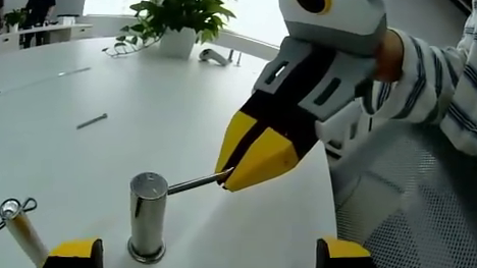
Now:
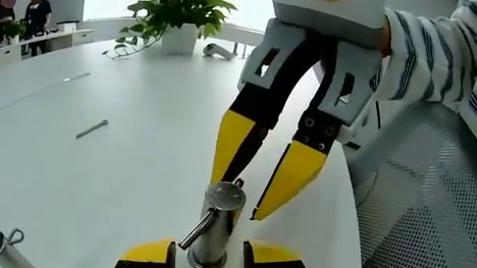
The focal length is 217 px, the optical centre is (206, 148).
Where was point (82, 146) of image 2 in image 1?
[81, 135]
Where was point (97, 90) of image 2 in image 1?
[97, 85]
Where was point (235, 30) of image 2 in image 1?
[233, 37]
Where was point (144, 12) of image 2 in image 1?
[145, 13]
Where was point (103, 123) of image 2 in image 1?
[103, 117]
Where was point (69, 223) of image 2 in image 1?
[70, 203]
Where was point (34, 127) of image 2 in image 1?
[35, 115]
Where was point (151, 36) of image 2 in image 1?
[150, 37]
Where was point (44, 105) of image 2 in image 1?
[45, 95]
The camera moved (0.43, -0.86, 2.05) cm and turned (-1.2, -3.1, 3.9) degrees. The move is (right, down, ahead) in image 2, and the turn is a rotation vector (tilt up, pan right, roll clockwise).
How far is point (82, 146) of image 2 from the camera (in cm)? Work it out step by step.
Same point in image 1: (81, 135)
Lens distortion: too large to triangulate
Depth ~ 21.8 cm
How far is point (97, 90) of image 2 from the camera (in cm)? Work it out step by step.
Same point in image 1: (97, 85)
Lens distortion: too large to triangulate
Depth ~ 36.9 cm
